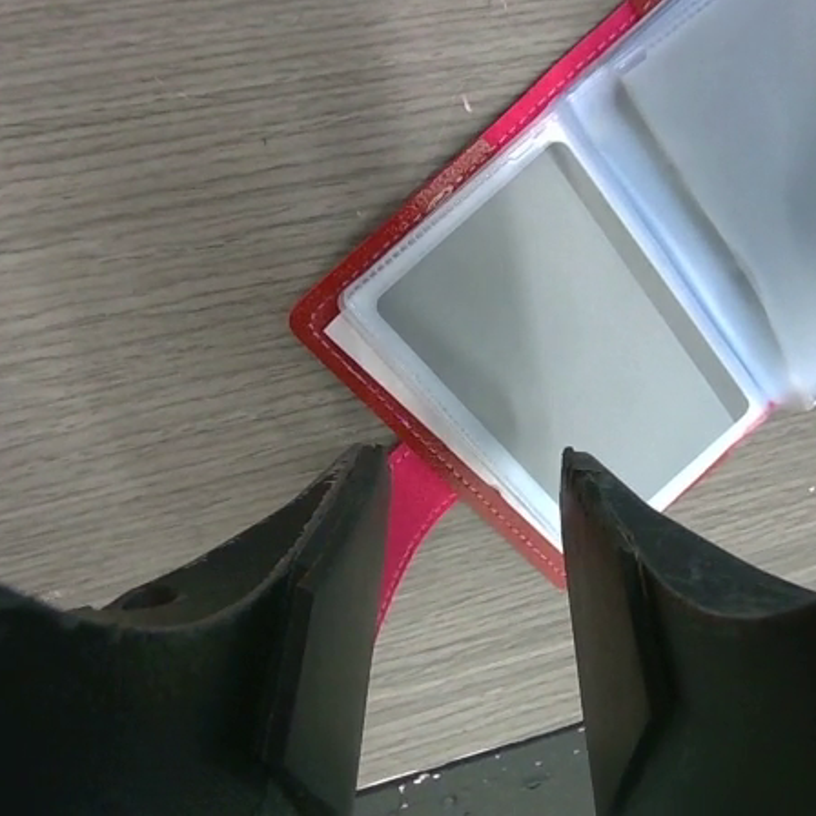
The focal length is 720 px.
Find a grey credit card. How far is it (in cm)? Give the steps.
Location: (550, 334)
Opposite edges: (483, 426), (654, 273)
Size in the image = √((654 − 483)² + (426 − 273)²) = 229 px
True size ≈ 5.3 cm
Depth = focal length × true size ÷ size in the image = 720 × 5.3 ÷ 229 = 16.7 cm
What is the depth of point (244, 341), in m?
0.156
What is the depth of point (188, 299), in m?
0.151
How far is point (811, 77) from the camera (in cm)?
15.9
